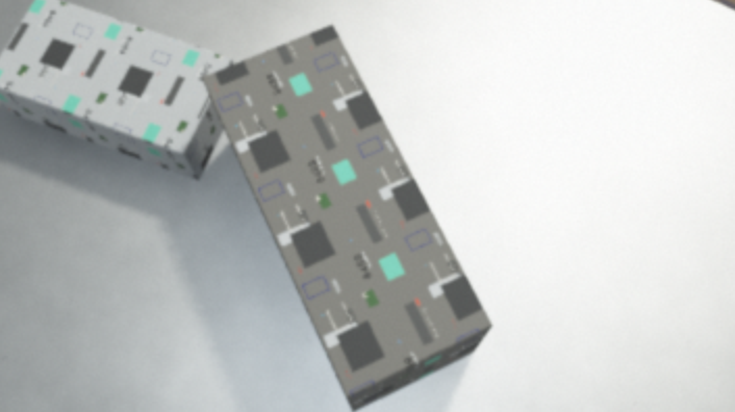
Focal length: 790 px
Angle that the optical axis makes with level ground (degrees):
71 deg
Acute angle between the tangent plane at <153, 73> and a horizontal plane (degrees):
0 deg
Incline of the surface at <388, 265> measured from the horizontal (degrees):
0 deg
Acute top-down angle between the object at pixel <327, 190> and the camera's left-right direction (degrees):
65 deg
